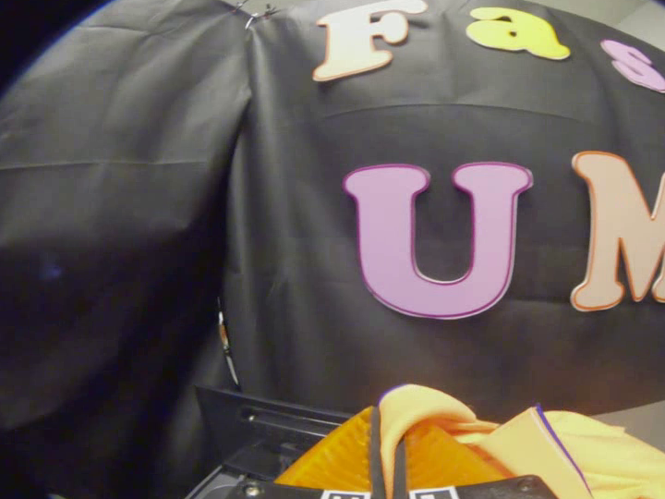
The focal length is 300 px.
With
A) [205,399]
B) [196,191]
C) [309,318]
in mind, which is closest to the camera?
[205,399]

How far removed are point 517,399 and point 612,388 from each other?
8.20 inches

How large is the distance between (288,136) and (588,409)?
2.795 ft

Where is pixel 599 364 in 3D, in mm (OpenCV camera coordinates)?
(467, 223, 340)

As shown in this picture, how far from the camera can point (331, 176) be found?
0.537m

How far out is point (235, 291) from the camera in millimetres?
551

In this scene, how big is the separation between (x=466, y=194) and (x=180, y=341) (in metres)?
0.566

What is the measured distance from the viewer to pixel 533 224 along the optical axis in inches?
15.58

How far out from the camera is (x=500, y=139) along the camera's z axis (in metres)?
0.411

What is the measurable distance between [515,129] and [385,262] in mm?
352

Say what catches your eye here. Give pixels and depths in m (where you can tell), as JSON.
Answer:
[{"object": "orange cloth", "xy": [587, 473]}, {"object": "dark washing machine", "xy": [236, 459], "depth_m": 0.343}]

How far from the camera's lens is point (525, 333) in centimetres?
40.9

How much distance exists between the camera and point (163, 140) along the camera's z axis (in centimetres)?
40.9

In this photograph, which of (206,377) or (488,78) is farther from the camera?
(206,377)

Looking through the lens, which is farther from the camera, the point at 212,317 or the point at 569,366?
the point at 212,317

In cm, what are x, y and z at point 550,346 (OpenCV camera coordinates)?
(36.5, 18.3, 38.8)

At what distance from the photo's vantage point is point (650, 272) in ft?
0.951

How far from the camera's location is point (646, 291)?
29.6cm
